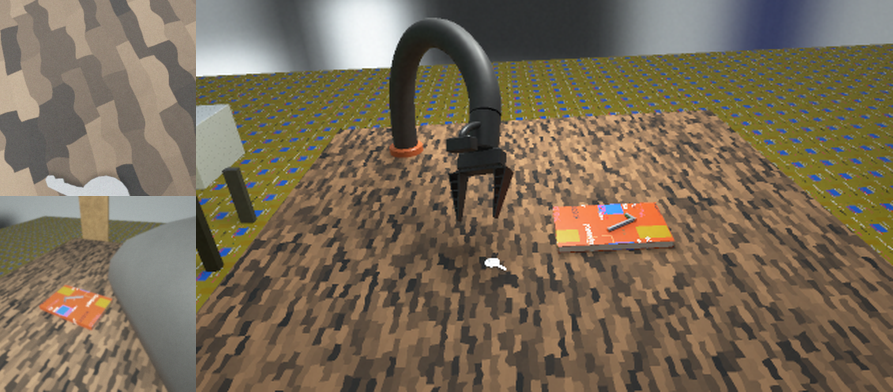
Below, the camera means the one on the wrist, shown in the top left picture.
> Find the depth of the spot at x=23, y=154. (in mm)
229 millimeters
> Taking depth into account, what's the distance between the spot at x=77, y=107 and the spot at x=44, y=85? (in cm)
2.8 centimeters
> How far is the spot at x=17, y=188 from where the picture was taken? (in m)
0.222 meters
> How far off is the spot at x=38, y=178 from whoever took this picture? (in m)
0.220 meters
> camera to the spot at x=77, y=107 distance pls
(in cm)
23.2 centimeters
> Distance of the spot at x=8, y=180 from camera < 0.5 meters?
yes
